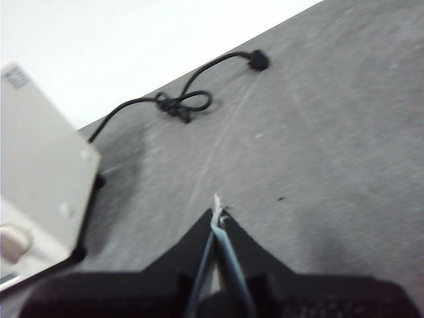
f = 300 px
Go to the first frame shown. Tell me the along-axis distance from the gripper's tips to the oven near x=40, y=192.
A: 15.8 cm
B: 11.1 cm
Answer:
A
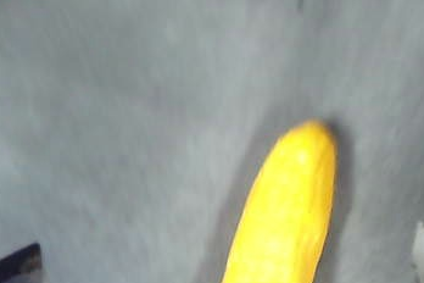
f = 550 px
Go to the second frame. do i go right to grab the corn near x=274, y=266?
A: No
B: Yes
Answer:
B
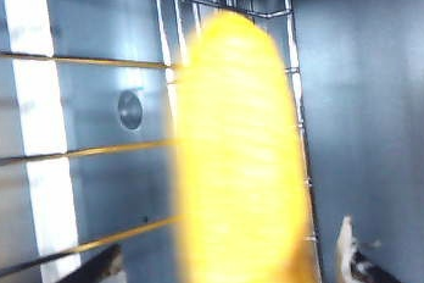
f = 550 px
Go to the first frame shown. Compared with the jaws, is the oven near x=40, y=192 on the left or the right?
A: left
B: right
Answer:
A
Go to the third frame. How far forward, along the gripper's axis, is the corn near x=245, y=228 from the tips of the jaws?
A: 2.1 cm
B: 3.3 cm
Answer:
B
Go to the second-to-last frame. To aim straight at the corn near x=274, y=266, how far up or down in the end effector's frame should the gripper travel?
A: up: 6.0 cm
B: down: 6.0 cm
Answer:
B
